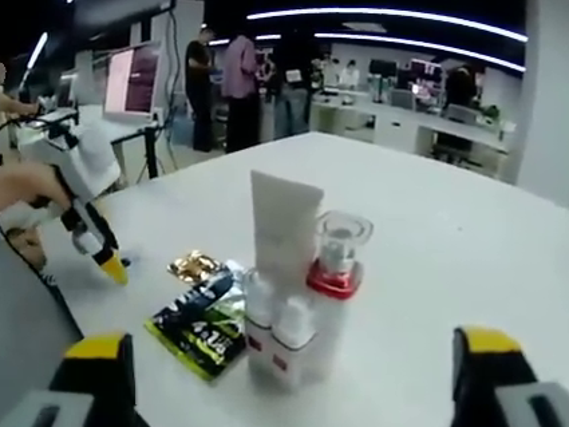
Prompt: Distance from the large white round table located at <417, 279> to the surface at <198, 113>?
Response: ~3228 mm

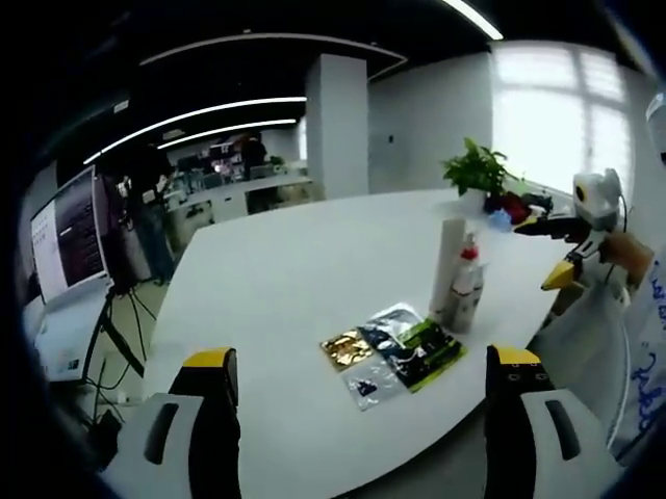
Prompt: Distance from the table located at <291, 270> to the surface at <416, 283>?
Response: ~301 mm

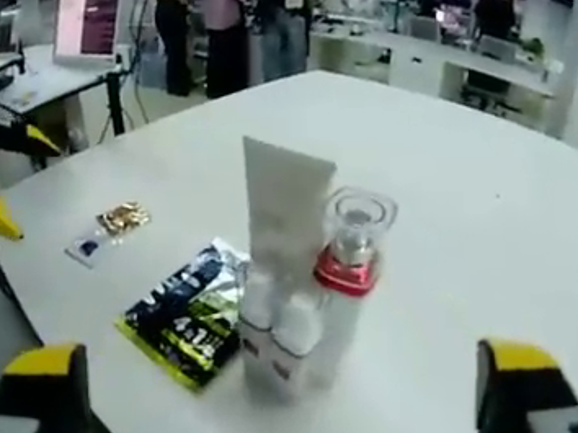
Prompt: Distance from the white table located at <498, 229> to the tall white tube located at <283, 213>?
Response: ~393 mm

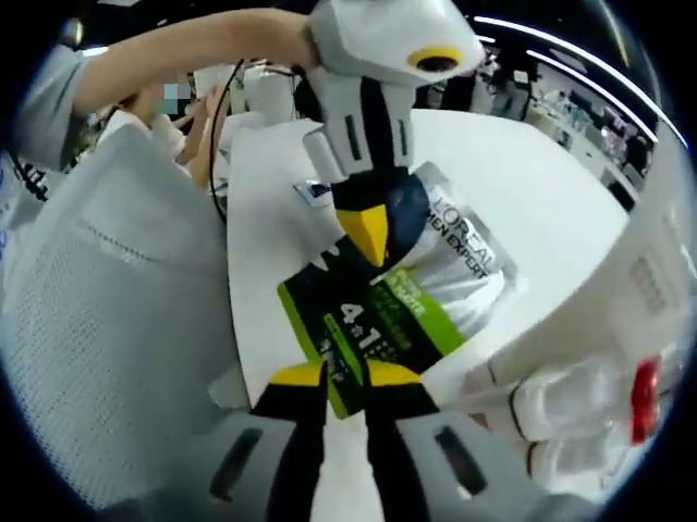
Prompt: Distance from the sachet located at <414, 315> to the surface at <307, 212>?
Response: ~154 mm

